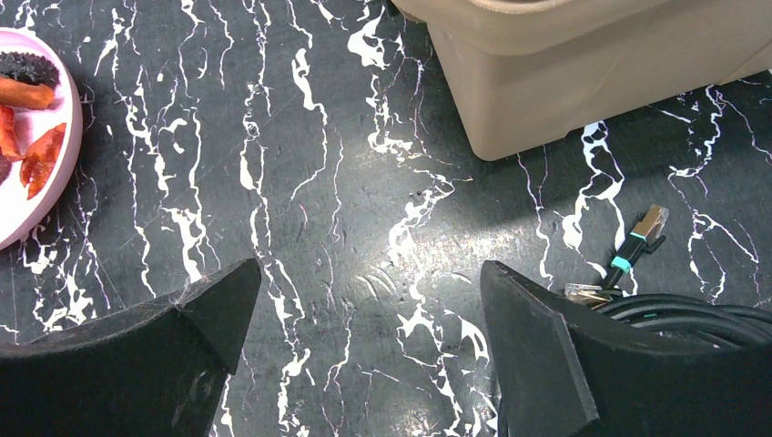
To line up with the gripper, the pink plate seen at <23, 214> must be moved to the right in this image.
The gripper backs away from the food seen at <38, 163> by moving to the right.
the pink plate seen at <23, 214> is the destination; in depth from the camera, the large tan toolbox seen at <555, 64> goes farther
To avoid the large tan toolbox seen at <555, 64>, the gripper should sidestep left.
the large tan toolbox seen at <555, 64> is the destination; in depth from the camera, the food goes closer
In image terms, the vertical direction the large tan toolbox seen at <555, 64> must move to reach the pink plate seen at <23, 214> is down.
